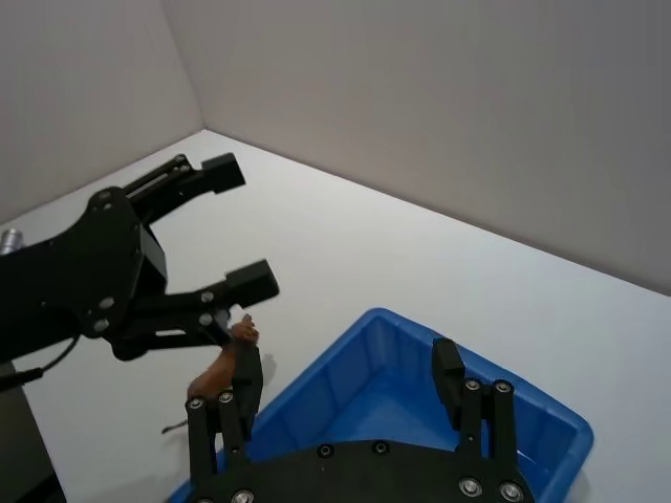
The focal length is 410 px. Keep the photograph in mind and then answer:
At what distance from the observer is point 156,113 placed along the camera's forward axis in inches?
33.00

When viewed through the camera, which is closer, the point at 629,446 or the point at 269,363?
the point at 629,446

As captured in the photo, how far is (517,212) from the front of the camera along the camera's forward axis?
48.3 cm

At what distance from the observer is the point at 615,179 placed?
38.4 cm

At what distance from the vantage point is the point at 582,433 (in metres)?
0.250

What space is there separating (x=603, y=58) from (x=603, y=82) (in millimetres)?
20

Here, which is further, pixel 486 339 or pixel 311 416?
pixel 486 339

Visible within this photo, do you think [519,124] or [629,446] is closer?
[629,446]

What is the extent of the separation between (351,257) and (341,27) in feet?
0.955

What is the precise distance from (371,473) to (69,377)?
46.3 cm

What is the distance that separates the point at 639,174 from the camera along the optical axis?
1.205 feet

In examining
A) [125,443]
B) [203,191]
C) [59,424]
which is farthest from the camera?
[59,424]

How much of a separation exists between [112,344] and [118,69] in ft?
2.488

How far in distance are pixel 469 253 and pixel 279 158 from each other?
0.407 m

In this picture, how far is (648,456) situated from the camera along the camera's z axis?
30.0 centimetres

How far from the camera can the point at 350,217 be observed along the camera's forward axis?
58.6 centimetres

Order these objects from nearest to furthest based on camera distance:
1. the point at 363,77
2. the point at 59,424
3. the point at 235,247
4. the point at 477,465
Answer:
1. the point at 477,465
2. the point at 59,424
3. the point at 363,77
4. the point at 235,247

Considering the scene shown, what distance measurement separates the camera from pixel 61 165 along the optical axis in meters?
0.769

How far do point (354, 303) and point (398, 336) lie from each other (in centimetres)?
12.7

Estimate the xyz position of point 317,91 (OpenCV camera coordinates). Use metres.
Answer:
(-0.024, -0.240, 0.617)

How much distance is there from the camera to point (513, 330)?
0.401m

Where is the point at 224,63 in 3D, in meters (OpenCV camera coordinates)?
(-0.195, -0.341, 0.741)

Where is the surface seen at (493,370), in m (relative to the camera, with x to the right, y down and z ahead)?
(0.114, 0.084, 0.292)
